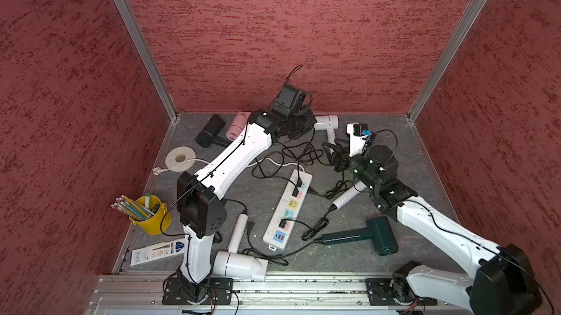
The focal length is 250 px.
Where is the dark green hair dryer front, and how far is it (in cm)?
(378, 227), 83.5 cm
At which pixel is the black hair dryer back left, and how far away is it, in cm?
(206, 136), 107.4 cm
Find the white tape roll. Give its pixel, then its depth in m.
(176, 154), 1.072 m
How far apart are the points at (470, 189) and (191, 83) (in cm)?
118.3
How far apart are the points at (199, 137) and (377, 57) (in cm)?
81.5
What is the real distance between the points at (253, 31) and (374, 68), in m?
0.523
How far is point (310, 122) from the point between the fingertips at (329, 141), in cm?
10.4
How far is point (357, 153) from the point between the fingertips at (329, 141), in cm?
11.4
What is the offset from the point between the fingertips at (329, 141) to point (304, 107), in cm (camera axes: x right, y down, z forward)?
-8.2, -10.1, -5.4
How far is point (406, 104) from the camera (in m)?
1.224
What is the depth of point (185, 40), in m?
0.967
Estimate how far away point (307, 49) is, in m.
0.989
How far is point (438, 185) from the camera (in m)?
1.027
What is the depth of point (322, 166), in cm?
104.5
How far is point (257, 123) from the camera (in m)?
0.578
